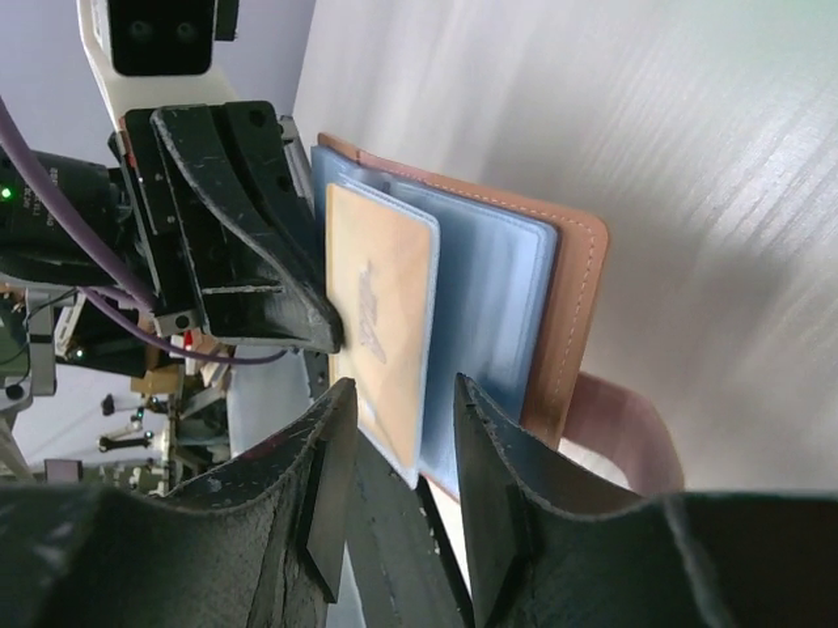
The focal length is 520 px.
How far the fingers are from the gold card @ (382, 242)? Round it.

0.04 m

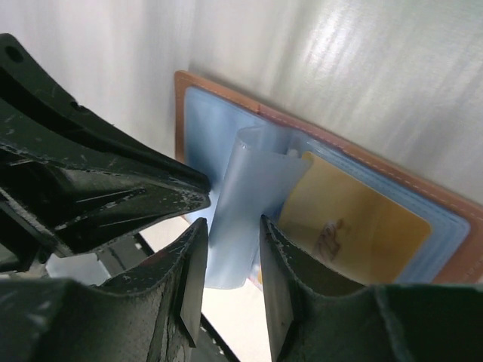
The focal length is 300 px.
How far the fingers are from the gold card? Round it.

0.06 m

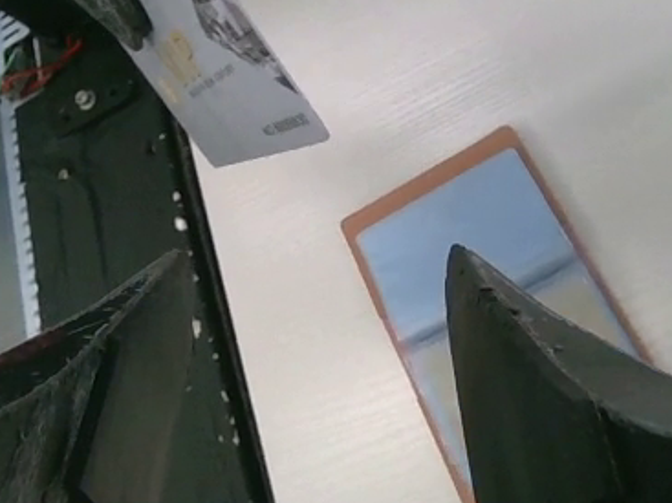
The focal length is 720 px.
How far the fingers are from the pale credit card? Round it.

0.06 m

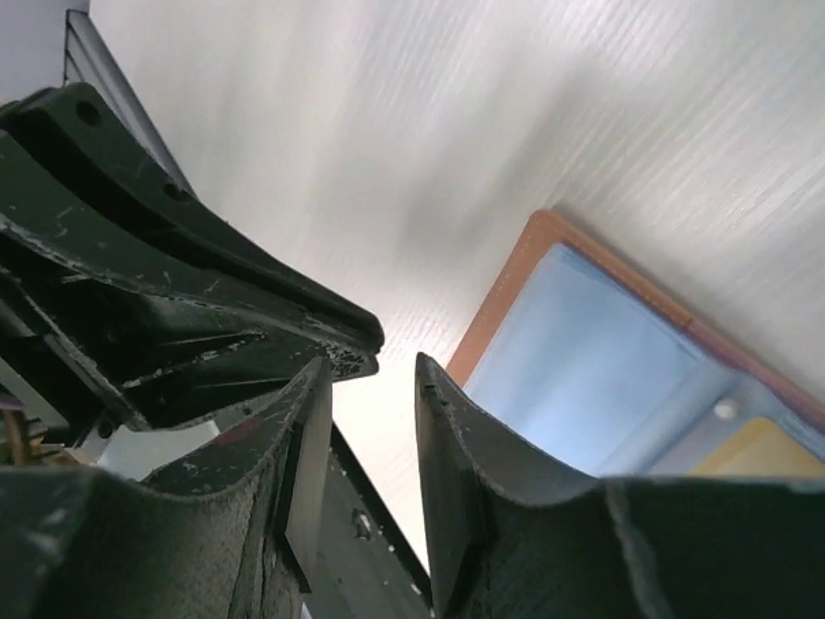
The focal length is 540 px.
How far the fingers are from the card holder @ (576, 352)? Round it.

0.07 m

